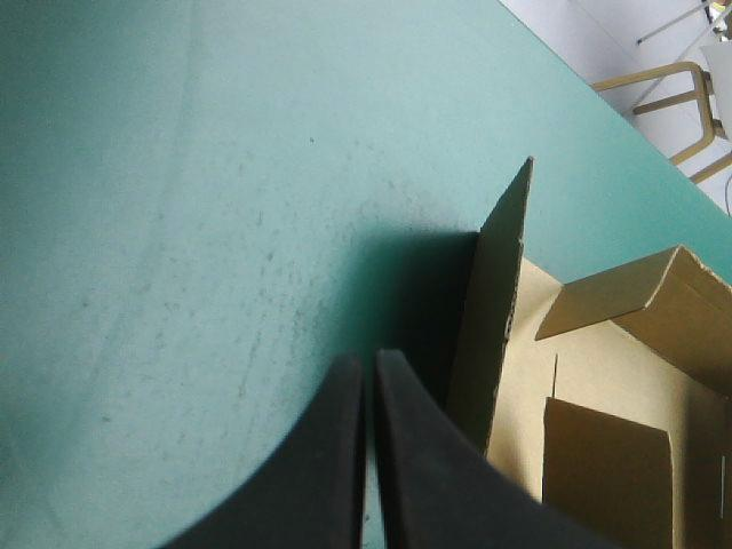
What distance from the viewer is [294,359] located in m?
0.311

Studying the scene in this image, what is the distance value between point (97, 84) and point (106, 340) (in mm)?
126

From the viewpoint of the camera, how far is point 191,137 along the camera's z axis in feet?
0.999

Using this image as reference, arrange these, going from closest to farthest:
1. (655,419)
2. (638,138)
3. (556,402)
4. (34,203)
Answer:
(34,203), (556,402), (655,419), (638,138)

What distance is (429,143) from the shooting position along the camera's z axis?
42.0 cm

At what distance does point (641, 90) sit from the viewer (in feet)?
8.467

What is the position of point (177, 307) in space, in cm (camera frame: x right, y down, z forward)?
(-9.0, 3.0, 27.9)

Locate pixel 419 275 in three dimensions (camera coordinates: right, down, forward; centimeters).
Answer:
(3.9, 2.0, 38.4)

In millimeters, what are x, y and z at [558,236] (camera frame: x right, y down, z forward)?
(172, -9, 495)

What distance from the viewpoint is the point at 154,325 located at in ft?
0.888

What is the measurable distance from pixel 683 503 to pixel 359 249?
0.371 metres

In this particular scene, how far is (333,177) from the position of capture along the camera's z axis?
14.08 inches

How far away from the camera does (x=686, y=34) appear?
288.2 cm

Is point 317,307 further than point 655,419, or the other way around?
point 655,419

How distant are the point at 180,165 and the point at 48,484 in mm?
157

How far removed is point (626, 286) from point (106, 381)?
326 mm

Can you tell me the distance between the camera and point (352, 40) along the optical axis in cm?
39.6

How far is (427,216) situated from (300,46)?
14.3 centimetres

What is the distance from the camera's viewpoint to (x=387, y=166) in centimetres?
38.9

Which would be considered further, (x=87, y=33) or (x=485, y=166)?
(x=485, y=166)

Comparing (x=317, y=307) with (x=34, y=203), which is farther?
(x=317, y=307)

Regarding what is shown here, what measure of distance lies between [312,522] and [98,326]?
22.4cm

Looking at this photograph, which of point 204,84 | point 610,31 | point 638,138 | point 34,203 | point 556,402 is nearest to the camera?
point 34,203
